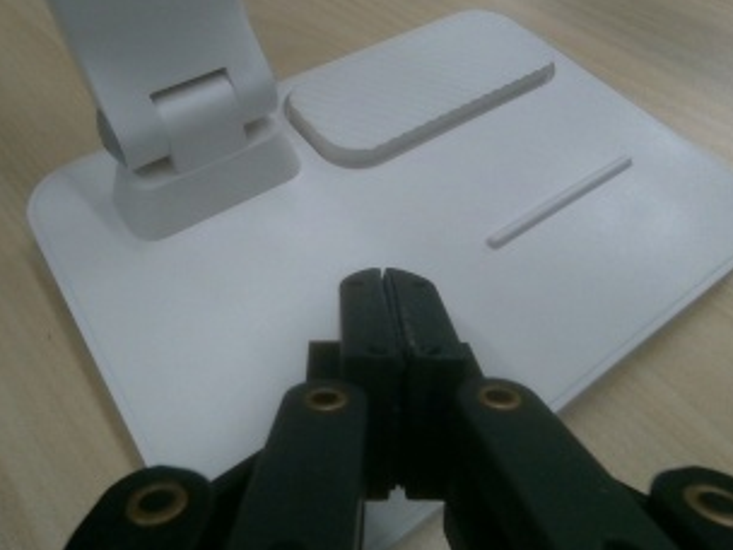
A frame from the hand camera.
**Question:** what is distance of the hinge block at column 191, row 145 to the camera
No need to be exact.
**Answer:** Close to 12 centimetres.

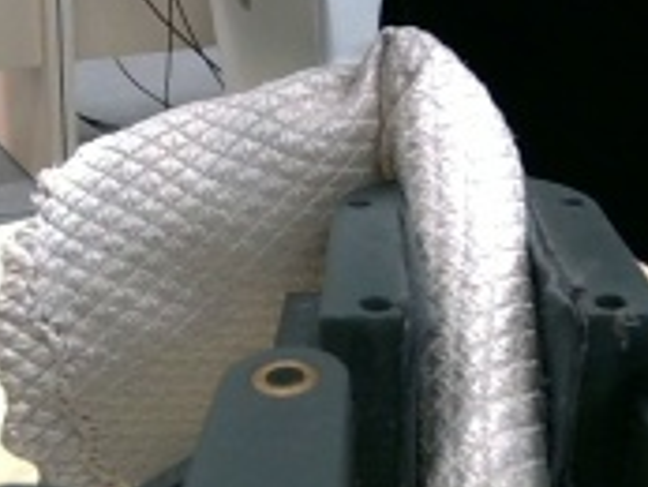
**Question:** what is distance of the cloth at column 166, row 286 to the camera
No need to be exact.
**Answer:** Close to 12 centimetres.

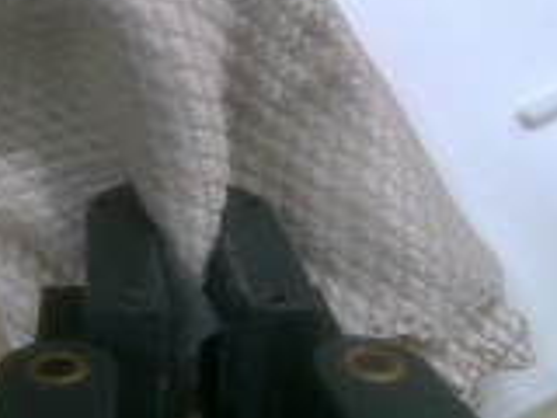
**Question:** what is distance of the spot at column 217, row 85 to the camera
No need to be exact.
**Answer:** Close to 9 centimetres.

